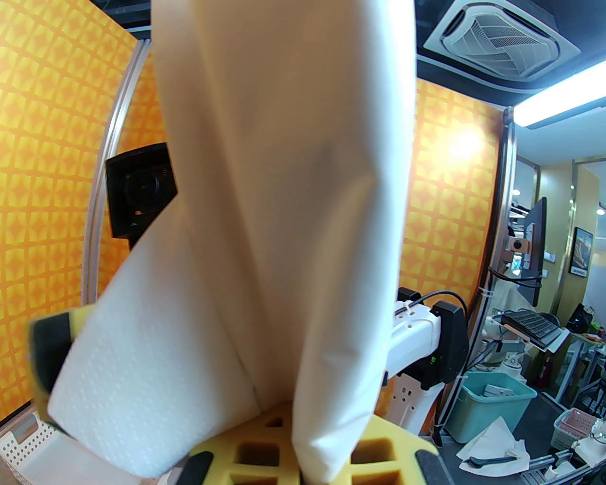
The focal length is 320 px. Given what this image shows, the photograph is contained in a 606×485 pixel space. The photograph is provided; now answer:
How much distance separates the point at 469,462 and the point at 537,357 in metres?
2.359

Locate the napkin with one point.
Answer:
(265, 213)

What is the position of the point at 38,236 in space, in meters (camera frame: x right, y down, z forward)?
(-0.586, -0.034, 0.502)

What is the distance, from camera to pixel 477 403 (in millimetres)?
630

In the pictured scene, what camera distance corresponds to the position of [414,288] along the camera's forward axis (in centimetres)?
69.5

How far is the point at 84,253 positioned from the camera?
0.683m

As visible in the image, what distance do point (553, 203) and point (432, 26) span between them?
210.3 centimetres

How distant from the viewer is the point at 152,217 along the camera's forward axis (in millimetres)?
137

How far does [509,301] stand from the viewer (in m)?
0.678

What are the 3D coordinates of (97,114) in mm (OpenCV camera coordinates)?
(-521, -345, 605)

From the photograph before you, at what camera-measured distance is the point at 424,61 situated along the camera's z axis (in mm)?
1944

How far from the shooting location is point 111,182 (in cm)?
13.0

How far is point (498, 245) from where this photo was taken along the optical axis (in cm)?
64.3

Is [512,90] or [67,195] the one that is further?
[512,90]

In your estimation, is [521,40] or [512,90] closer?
[521,40]

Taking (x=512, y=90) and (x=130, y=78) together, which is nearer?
(x=130, y=78)

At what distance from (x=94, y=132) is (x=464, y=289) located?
993mm

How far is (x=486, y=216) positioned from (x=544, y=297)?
2570 mm
